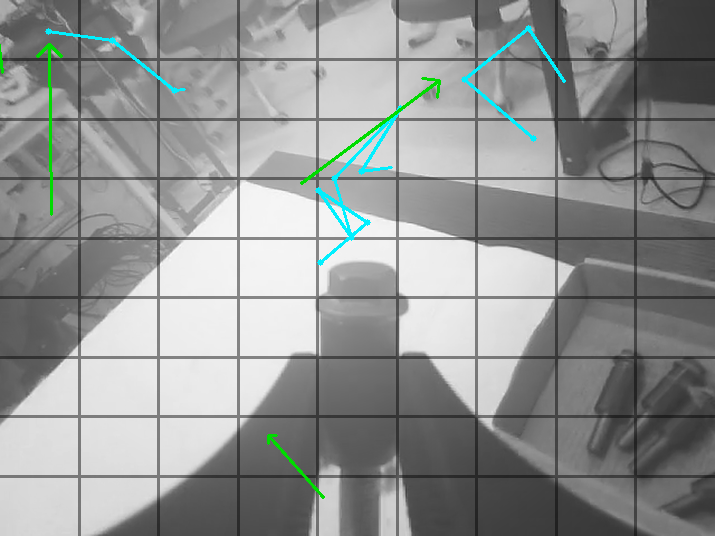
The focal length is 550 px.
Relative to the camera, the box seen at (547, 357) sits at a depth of 0.41 m.
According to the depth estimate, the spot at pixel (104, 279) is 1.78 m from the camera.
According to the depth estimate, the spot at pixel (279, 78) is 2.68 m from the camera.
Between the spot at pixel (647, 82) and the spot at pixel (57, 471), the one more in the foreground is the spot at pixel (57, 471).
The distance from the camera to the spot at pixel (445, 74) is 2.10 m.
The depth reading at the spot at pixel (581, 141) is 1.45 m.
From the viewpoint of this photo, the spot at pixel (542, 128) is 1.67 m away.
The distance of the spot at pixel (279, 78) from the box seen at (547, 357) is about 2.50 m.
